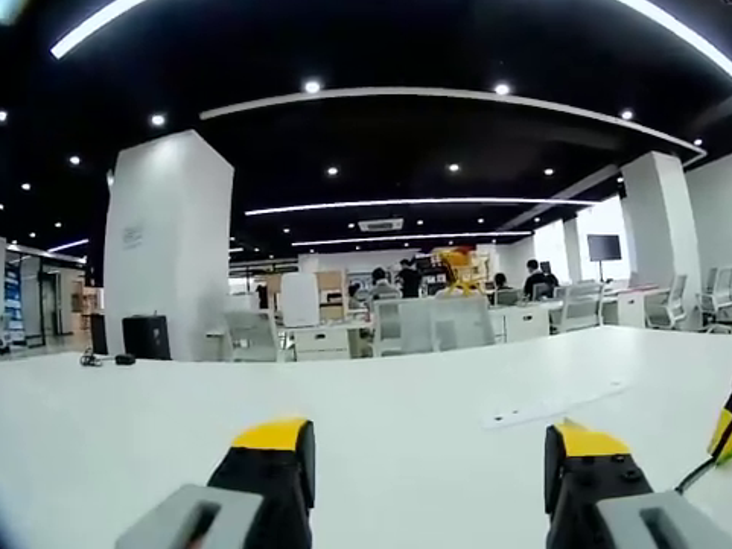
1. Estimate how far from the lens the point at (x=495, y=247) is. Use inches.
204.3 in
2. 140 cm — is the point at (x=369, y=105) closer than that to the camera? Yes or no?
no
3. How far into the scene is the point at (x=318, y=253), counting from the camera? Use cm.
534.6 cm
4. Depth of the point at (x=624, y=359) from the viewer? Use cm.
51.4 cm
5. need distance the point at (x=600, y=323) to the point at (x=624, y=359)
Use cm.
224.8 cm
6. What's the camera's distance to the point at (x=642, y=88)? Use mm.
1995 mm
